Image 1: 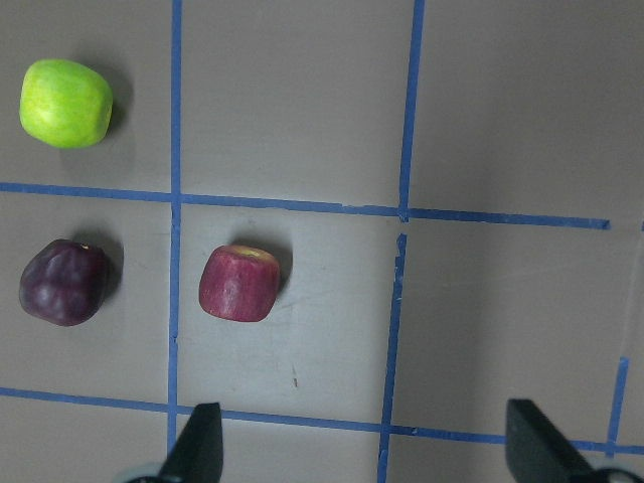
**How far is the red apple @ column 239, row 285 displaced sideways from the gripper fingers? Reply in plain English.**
It's 9.3 cm to the left.

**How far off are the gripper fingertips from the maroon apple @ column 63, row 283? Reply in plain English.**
That's about 39.6 cm.

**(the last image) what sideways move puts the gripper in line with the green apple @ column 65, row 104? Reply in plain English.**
For the green apple @ column 65, row 104: 24.8 cm to the left.

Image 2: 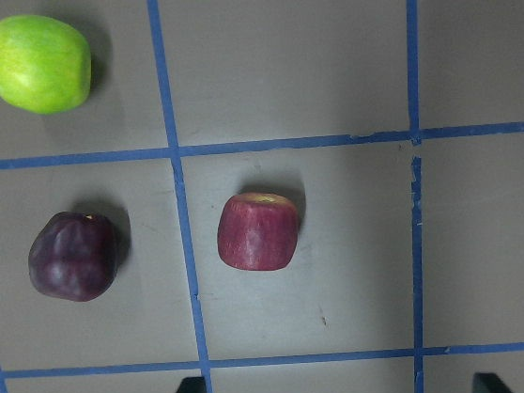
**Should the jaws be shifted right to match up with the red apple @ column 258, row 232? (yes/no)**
No

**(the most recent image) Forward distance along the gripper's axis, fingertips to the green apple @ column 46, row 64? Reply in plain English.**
Estimated 21.2 cm.

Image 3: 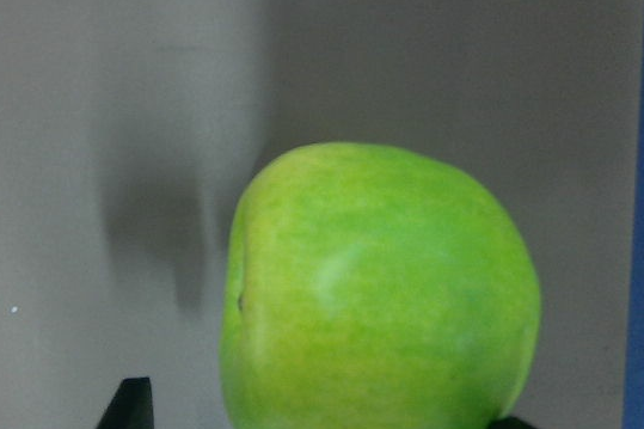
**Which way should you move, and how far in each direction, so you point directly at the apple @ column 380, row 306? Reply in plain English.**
Adjust 1.3 cm to the right and 3.2 cm up.

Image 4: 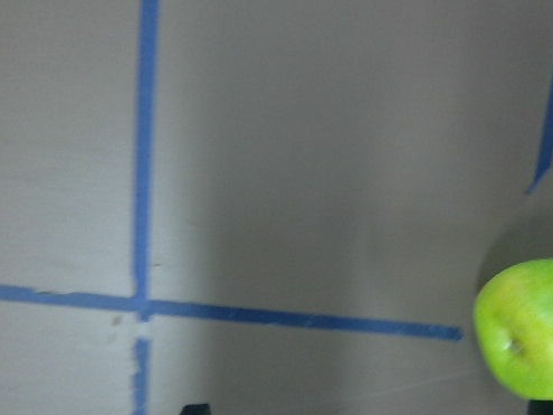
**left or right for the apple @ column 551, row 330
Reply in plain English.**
My answer: right.

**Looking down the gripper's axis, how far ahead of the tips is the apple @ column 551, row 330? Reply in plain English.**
Roughly 12.7 cm ahead of the tips.

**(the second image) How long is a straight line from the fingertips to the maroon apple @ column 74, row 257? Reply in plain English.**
It's 32.9 cm.

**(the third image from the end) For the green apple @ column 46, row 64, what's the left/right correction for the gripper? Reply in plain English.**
For the green apple @ column 46, row 64: 22.3 cm to the left.

